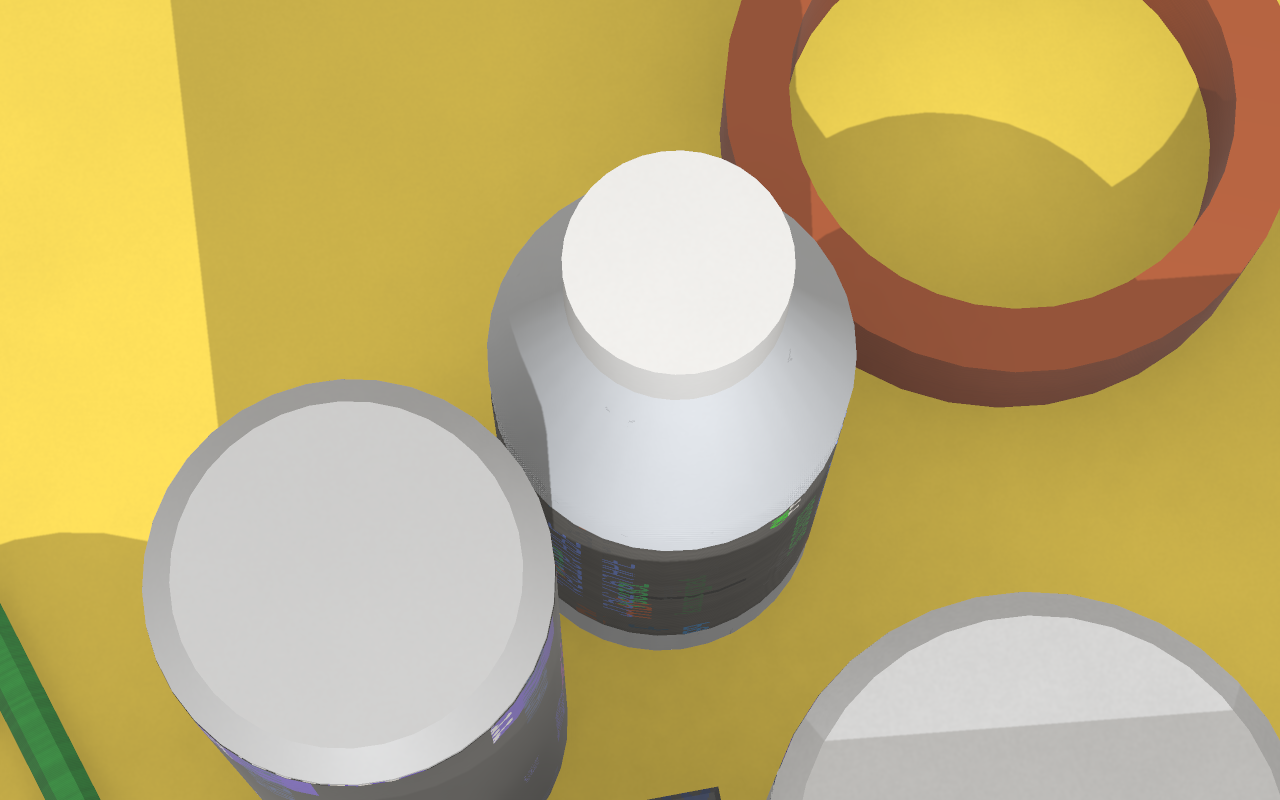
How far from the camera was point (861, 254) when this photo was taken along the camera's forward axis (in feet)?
1.718

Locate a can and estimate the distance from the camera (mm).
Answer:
[362,601], 397 mm

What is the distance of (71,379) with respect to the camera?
542mm

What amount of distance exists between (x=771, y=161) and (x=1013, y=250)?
1.99 inches

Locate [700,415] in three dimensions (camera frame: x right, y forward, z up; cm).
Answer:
(0.8, 41.7, -0.2)

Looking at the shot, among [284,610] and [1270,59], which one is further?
[1270,59]

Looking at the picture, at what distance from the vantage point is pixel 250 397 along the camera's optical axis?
0.541 m

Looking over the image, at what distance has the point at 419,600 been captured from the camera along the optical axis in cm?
39.7

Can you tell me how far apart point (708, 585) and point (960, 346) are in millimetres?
70

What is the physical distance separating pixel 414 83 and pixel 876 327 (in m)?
0.097

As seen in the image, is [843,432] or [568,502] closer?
[568,502]

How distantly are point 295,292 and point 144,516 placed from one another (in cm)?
4.7

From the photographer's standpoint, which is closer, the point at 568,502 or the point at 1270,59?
the point at 568,502

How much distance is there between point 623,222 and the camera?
40.2 cm

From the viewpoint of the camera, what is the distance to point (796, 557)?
20.22 inches

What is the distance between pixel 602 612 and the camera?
1.662 ft

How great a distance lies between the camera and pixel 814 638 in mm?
532

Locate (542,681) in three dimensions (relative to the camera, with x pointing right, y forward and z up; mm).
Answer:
(-13, 419, -38)
